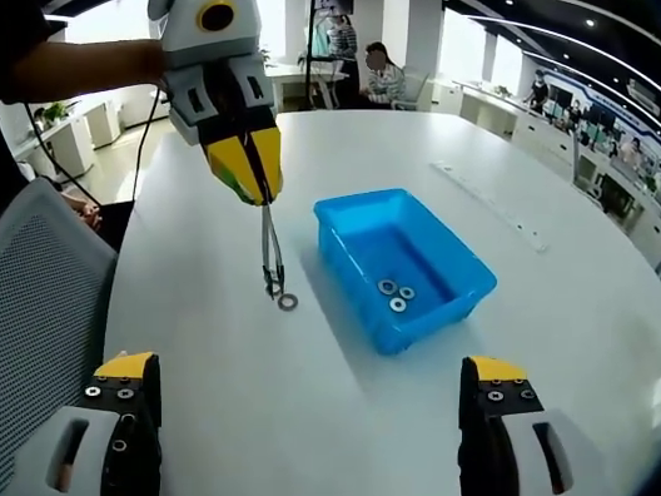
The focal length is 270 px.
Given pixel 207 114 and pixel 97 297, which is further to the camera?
pixel 97 297

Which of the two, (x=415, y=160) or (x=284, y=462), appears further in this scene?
(x=415, y=160)

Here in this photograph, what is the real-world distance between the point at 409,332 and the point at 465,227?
0.250 m

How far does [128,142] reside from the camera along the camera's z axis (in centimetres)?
265.8

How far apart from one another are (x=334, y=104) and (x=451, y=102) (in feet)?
5.097

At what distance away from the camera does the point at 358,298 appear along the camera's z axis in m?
0.227

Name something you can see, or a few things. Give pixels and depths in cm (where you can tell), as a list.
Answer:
- tweezers (271, 249)
- washer (286, 302): 24.4 cm
- container (443, 254): 26.7 cm

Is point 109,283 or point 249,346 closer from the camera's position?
point 249,346

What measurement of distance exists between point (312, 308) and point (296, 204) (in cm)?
17.4

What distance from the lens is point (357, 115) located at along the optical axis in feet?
2.540

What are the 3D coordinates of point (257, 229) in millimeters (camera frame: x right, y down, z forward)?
(-91, -22, 320)

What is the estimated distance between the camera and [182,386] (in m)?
0.168

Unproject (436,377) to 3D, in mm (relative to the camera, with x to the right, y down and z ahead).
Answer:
(91, 110, 193)

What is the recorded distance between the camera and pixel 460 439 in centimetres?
14.9

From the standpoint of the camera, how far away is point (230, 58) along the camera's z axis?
157 mm

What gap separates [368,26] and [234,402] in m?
4.744

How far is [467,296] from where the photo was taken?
0.632ft

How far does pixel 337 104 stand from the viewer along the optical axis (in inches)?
87.77
